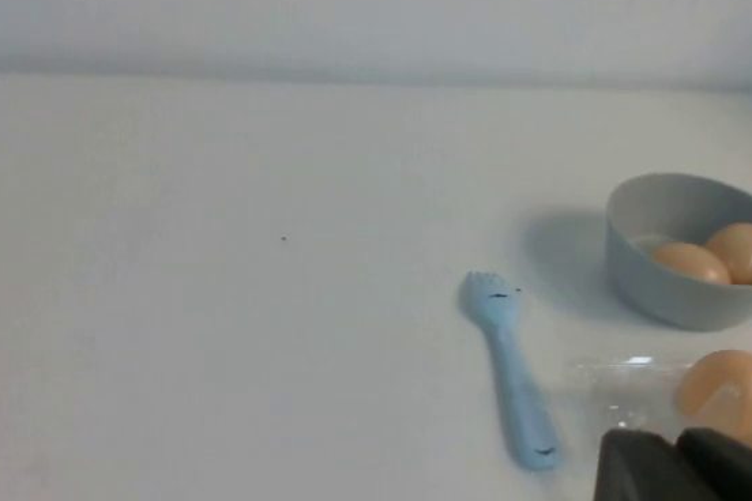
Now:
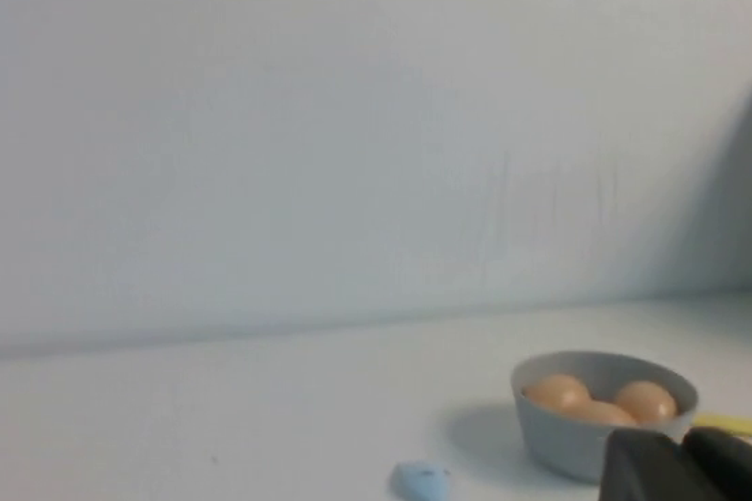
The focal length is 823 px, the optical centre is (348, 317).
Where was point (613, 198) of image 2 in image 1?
out of view
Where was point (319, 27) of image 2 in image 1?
out of view
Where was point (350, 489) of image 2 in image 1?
[421, 300]
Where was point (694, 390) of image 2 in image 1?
out of view
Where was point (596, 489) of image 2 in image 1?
[669, 333]
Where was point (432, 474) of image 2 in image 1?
[504, 297]
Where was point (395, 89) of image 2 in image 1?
out of view
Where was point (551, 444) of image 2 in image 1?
[636, 282]
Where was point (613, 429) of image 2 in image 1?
[707, 280]
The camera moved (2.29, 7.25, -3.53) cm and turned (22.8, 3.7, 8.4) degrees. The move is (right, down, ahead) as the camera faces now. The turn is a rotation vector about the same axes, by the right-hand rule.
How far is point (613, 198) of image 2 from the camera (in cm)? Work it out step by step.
Match in image 1: out of view, so can't triangulate
Depth ≈ 81.6 cm
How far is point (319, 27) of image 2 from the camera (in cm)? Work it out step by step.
Match in image 1: out of view, so can't triangulate
Depth ≈ 64.3 cm
